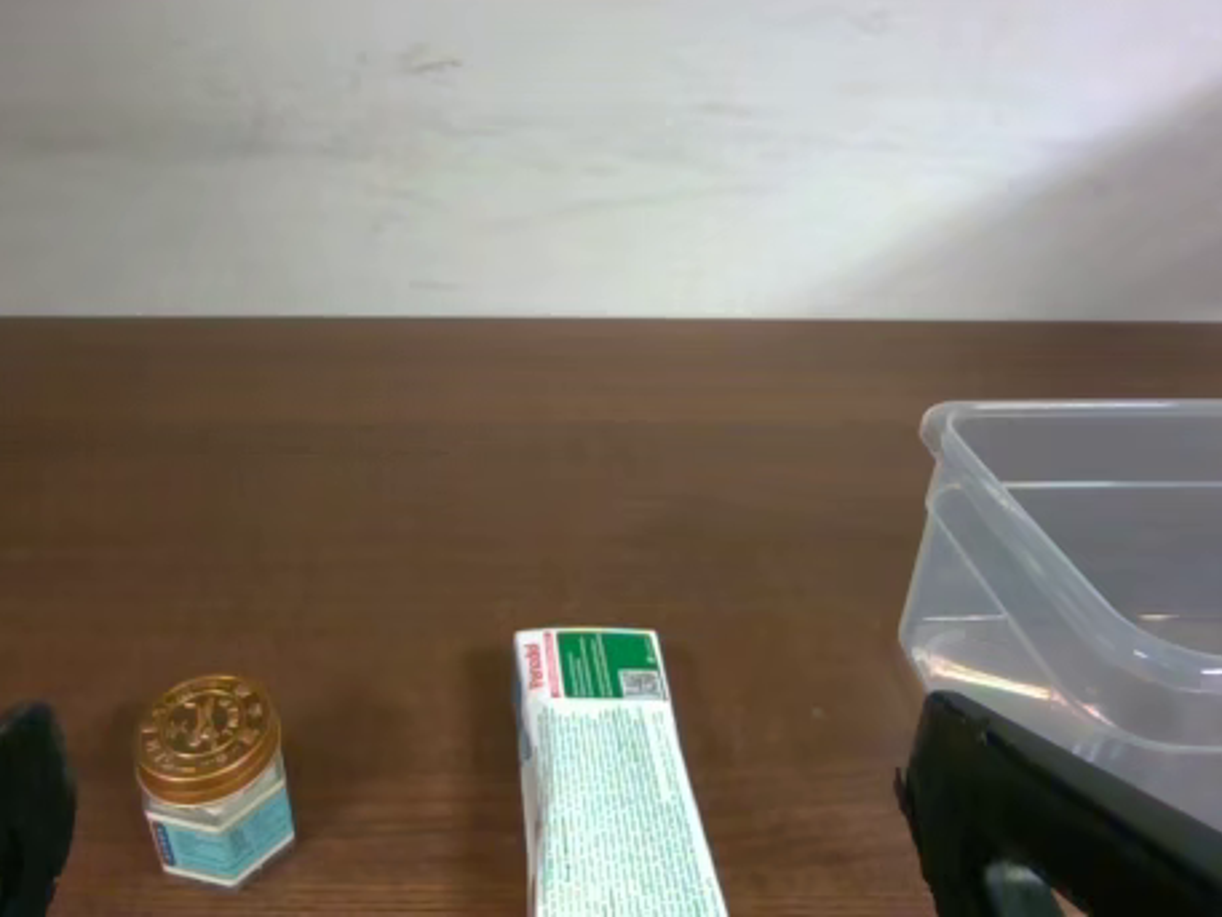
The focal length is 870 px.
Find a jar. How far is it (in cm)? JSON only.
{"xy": [212, 771], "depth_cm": 23.7}
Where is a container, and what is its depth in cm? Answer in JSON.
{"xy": [1073, 501], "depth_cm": 32.3}
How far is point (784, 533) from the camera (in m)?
0.412
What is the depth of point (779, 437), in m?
0.489
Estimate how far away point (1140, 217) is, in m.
0.594
